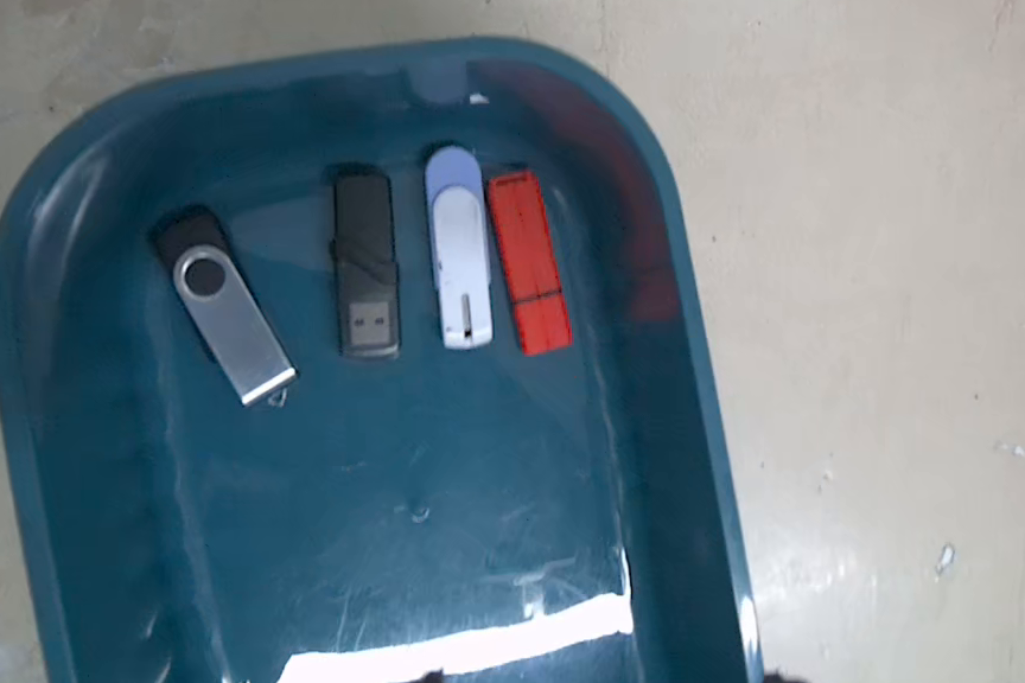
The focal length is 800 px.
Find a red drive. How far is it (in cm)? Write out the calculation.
Location: (520, 214)
Opposite edges: (509, 173), (548, 351)
Apparent size = √((548 - 509)² + (351 - 173)²) = 182 px
Actual size ≈ 5.6 cm
Distance = focal length × actual size / apparent size = 800 × 5.6 / 182 = 24.6 cm
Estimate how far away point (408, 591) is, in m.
0.254
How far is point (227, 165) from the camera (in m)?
0.230
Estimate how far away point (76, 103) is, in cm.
23.5
